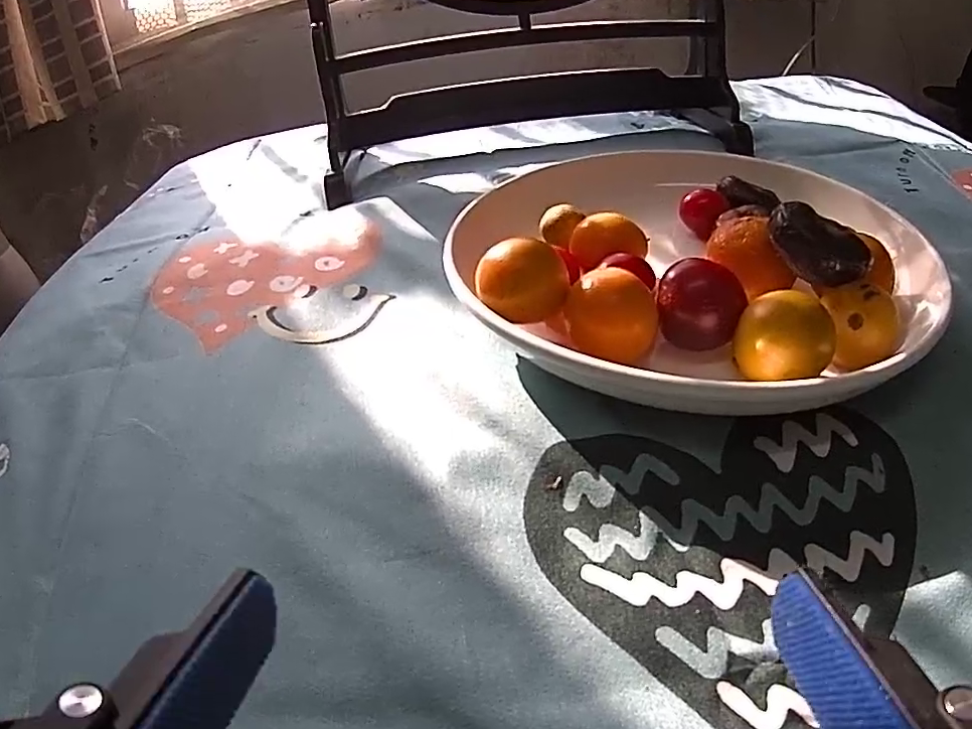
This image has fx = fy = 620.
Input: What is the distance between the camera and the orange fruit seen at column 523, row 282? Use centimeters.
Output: Around 24.3 centimeters.
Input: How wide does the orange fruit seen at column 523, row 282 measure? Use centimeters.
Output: Around 3.7 centimeters across.
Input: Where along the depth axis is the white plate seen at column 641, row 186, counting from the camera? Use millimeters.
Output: 381 millimeters, roughly.
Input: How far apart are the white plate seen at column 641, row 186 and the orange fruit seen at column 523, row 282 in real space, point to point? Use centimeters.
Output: About 18.2 centimeters apart.
